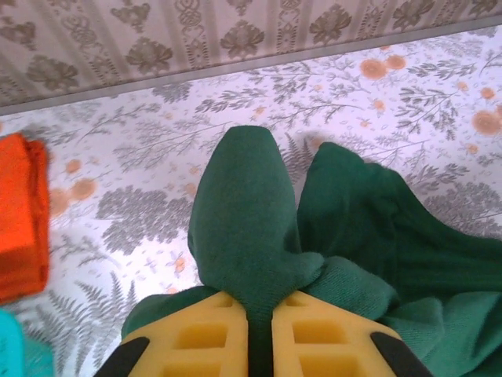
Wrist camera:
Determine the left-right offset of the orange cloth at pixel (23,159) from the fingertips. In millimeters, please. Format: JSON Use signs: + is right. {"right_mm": -293}
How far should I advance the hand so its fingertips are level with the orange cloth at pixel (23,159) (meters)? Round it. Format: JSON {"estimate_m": 0.29}
